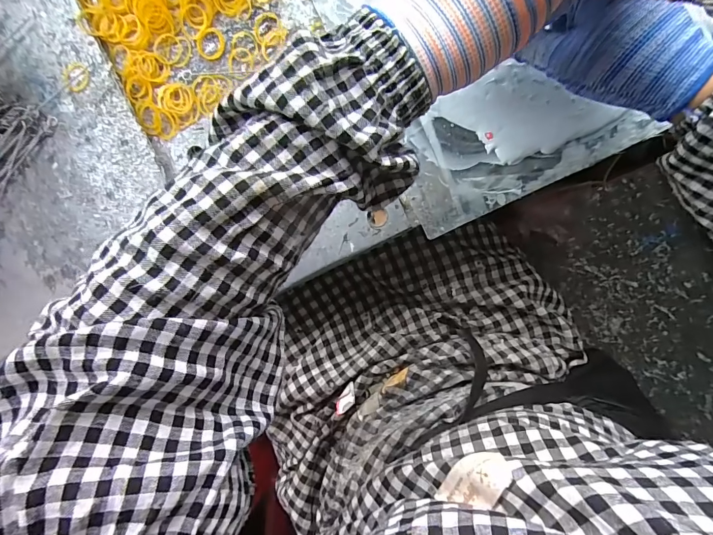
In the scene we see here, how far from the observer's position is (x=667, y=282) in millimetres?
924

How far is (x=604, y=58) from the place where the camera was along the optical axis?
23.8 centimetres

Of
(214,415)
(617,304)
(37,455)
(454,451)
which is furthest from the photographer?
(617,304)

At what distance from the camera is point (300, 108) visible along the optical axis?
0.565 ft

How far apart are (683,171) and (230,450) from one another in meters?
0.32

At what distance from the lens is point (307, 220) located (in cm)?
20.4

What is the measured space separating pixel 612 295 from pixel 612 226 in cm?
17.2

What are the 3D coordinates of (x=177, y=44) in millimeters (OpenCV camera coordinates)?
(-179, -223, 380)

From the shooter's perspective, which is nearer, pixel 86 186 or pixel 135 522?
pixel 135 522

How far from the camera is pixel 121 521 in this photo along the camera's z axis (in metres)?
0.14

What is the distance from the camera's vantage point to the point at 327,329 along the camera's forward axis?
44.6 cm

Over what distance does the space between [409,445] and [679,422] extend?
97.4 cm

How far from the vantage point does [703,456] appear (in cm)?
21.1

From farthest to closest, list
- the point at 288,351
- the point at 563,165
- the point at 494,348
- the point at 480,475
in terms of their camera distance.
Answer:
the point at 288,351 → the point at 494,348 → the point at 563,165 → the point at 480,475

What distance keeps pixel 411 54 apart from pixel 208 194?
121 mm

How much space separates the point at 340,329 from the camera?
0.45 m

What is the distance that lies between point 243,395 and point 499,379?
10.30 inches

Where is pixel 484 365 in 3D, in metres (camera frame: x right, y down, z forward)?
(0.123, 0.094, 0.365)

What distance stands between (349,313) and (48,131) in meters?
0.37

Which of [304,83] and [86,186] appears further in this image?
[86,186]

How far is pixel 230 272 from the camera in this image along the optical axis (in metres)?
0.18

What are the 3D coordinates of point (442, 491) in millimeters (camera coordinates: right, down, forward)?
(58, 151, 257)

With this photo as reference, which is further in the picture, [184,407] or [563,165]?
[563,165]
